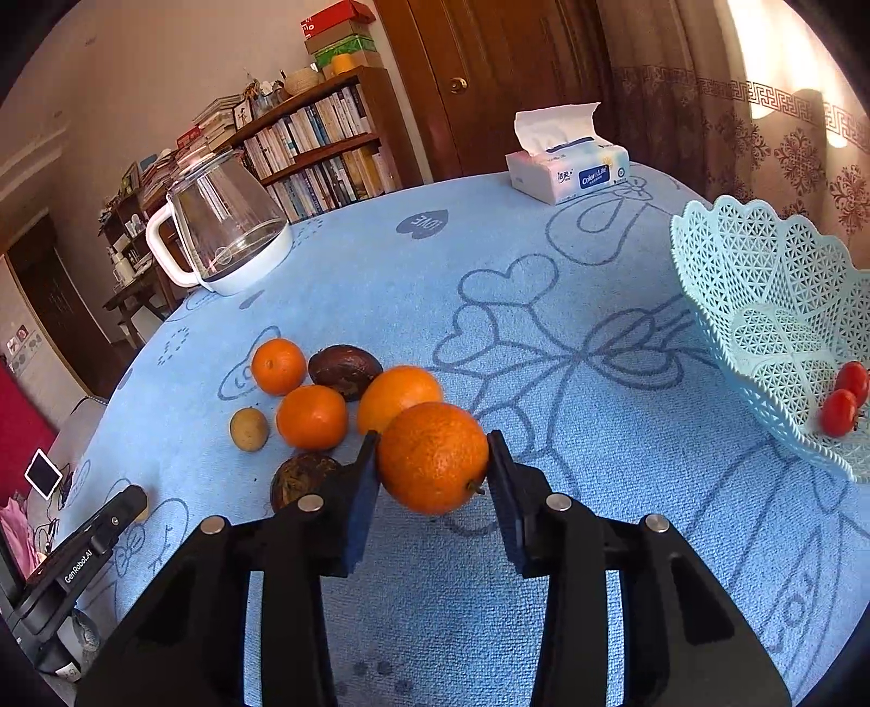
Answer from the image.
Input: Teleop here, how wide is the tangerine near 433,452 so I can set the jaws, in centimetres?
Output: Something like 3.6 centimetres.
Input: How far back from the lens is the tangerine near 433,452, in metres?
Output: I'd estimate 0.099 metres.
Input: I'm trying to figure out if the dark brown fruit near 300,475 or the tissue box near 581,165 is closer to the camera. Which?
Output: The dark brown fruit is nearer.
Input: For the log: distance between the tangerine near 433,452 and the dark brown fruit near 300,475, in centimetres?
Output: Looks like 8.1 centimetres.
